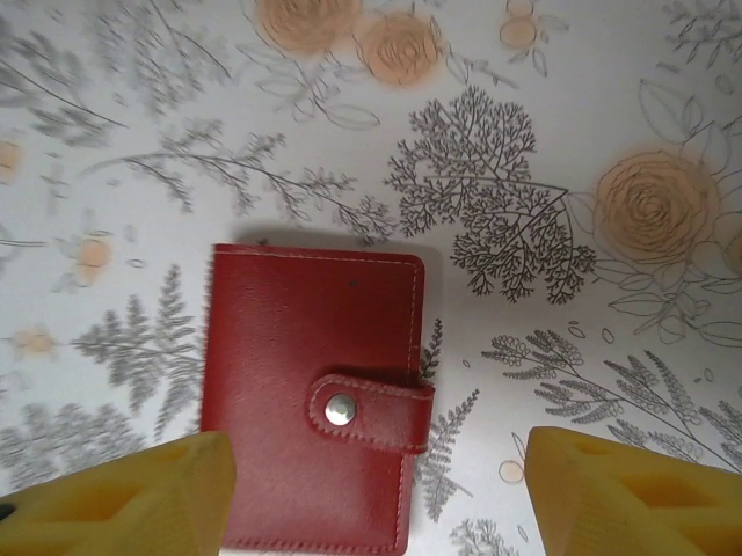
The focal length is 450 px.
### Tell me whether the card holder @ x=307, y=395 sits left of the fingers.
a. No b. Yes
b.

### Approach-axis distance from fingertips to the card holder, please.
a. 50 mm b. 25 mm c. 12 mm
a.

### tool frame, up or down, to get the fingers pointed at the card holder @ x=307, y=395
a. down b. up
a.

